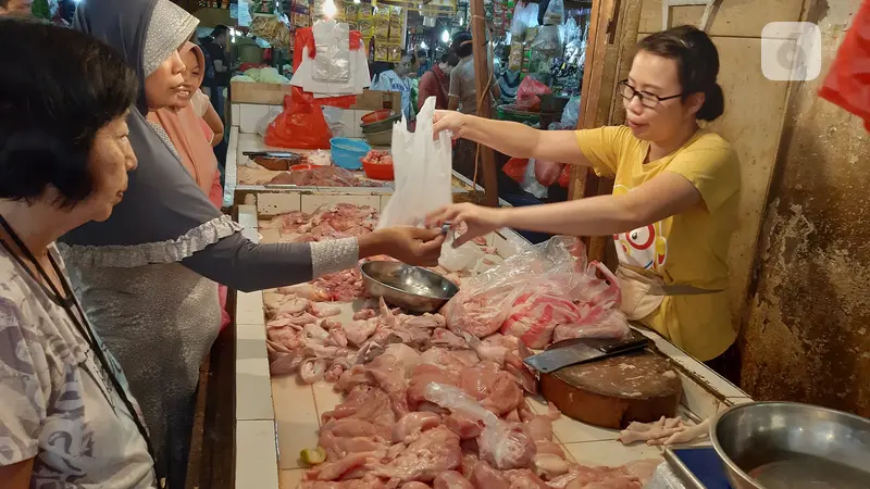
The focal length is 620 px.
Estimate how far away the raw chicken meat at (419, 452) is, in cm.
206.1
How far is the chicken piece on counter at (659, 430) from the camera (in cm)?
234.6
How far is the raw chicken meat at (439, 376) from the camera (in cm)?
250.6
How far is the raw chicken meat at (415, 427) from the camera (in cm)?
222.9
